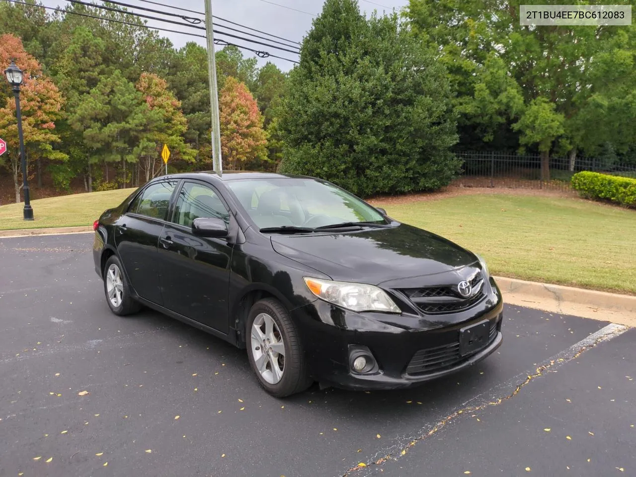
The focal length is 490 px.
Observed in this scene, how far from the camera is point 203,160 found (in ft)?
167

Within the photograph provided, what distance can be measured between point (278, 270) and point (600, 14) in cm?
2338

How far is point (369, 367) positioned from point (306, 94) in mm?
17824

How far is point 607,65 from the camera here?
1980cm

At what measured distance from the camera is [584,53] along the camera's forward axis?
21156 mm

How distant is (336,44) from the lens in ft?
66.7

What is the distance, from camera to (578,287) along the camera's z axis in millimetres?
6004

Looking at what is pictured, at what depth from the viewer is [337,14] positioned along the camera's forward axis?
20188 mm

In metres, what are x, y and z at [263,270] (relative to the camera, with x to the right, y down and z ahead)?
(-0.39, 0.23, 3.53)

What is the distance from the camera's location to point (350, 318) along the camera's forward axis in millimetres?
3084

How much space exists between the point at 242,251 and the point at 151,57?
46946 mm

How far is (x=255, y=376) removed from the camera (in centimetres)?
380

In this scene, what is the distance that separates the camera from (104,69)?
41781mm

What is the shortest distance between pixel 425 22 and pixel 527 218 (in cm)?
1703

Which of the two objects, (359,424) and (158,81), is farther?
(158,81)

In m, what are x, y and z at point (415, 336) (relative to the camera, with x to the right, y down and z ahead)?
(0.61, 0.62, 3.08)

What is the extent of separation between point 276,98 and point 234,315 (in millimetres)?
46315

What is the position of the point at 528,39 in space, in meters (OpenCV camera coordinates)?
(9.51, -8.98, 22.05)

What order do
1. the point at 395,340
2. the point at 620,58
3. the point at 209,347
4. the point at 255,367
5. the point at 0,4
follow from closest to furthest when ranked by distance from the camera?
the point at 395,340
the point at 255,367
the point at 209,347
the point at 620,58
the point at 0,4

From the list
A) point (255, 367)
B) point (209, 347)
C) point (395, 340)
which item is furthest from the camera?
point (209, 347)

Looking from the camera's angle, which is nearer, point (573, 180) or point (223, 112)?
point (573, 180)

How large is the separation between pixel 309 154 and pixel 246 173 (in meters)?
14.8

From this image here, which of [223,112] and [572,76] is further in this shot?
[223,112]
